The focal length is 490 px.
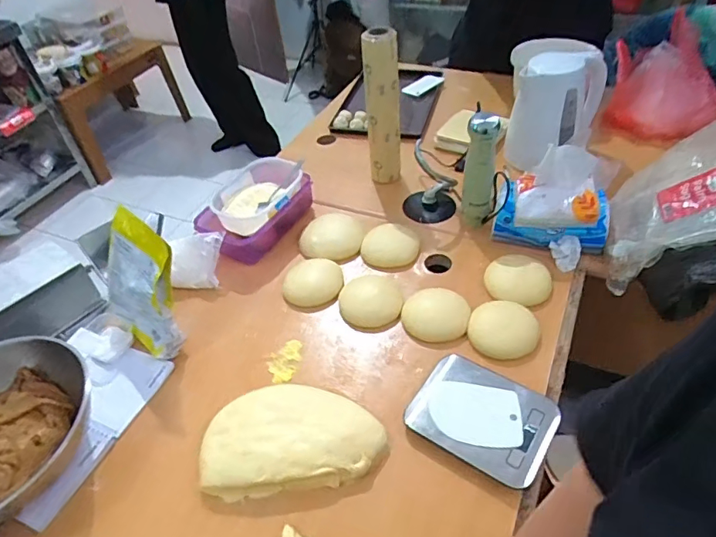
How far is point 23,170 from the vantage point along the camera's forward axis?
2.01 m

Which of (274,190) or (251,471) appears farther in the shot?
(274,190)

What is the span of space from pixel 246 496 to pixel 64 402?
29.9cm

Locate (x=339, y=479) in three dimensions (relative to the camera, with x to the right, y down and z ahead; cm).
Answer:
(-2.3, 25.9, 60.4)

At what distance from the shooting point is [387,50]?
84.6cm

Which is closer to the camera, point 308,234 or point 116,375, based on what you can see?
point 116,375

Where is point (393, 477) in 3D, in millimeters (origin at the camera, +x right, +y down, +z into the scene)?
(43, 258, 610)

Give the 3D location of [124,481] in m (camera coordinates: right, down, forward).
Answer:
(-0.300, 0.274, 0.630)

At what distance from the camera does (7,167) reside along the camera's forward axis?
1.98 meters

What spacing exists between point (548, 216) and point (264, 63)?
223.2cm

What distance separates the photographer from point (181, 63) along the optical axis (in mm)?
2394

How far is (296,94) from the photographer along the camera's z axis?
2592mm

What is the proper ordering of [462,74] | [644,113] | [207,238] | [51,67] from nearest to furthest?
[207,238] < [644,113] < [462,74] < [51,67]

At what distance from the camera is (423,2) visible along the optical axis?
2.41 metres

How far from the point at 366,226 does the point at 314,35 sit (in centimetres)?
184.9

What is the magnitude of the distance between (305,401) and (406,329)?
0.646 ft

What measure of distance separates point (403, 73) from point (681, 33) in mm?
757

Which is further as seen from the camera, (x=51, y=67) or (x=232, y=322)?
(x=51, y=67)

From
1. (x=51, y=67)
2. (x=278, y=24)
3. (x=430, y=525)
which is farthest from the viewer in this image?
(x=278, y=24)

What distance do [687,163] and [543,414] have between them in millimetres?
501

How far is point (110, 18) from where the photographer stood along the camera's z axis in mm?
2162

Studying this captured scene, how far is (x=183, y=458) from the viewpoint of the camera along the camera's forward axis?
0.65 metres

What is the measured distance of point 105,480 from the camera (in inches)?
25.12
